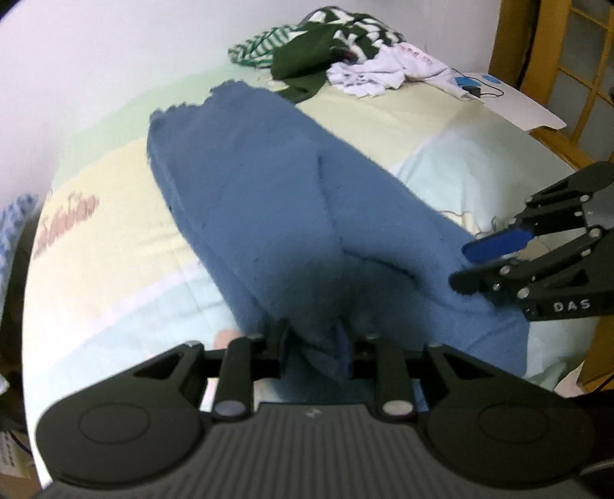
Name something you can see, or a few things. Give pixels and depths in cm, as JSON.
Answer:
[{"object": "blue knitted garment", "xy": [269, 199], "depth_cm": 21.6}]

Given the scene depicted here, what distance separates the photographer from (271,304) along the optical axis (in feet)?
0.560

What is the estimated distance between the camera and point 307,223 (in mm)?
201

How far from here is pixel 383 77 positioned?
40.7 cm

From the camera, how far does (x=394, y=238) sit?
0.203 meters

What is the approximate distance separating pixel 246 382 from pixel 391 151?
0.301 metres

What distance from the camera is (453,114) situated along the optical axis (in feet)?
1.236

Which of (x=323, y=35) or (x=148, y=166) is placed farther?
(x=323, y=35)

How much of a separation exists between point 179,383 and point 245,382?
18 mm

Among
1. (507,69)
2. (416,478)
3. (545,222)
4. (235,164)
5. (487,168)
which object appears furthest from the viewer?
(507,69)

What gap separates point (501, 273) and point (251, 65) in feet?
2.057

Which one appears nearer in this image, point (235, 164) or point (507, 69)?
point (235, 164)

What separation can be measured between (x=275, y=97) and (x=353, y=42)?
192mm

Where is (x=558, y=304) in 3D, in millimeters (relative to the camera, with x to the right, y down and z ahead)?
(118, 24, 102)

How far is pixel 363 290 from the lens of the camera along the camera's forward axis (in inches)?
7.38

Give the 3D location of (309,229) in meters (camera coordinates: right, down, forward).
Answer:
(-0.007, -0.018, 0.198)

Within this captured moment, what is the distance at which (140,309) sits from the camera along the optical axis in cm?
19.8

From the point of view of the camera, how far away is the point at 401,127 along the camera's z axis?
1.128 ft
